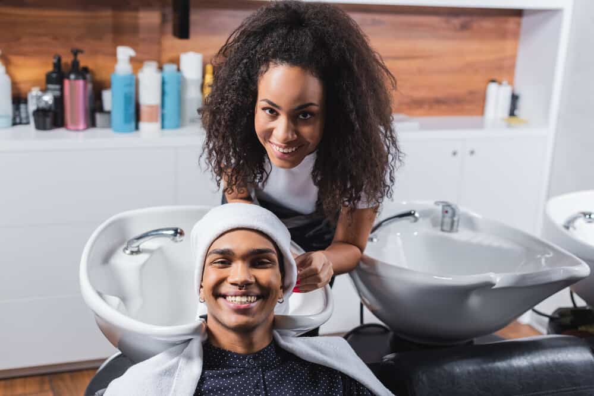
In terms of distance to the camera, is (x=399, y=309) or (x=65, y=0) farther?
(x=65, y=0)

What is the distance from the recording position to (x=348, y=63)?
3.97 ft

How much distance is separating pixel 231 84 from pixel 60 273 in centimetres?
129

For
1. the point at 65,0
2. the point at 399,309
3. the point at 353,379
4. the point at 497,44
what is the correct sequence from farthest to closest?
the point at 497,44 > the point at 65,0 > the point at 399,309 > the point at 353,379

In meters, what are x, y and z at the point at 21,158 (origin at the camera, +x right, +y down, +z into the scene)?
(-0.88, -0.13, 2.14)

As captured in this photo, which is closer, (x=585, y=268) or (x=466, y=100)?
(x=585, y=268)

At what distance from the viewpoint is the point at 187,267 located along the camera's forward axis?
61.2 inches

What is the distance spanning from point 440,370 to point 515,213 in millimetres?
1904

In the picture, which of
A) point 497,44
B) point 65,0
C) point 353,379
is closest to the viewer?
point 353,379

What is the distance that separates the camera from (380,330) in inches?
66.1

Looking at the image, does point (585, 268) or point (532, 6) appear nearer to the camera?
point (585, 268)

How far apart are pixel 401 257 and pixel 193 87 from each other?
1099mm

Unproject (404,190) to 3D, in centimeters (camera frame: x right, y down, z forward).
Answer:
(42, -3, 263)

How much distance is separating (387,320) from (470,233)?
0.38m

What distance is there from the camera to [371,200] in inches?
54.2

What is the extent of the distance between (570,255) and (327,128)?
61 cm

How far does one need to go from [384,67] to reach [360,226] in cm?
33

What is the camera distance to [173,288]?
1523 mm

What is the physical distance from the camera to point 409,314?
55.4 inches

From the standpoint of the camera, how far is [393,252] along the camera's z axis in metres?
1.73

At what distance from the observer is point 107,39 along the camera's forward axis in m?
2.39

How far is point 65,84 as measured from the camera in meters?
2.27

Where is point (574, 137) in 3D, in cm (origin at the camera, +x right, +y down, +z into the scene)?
(112, -24, 271)
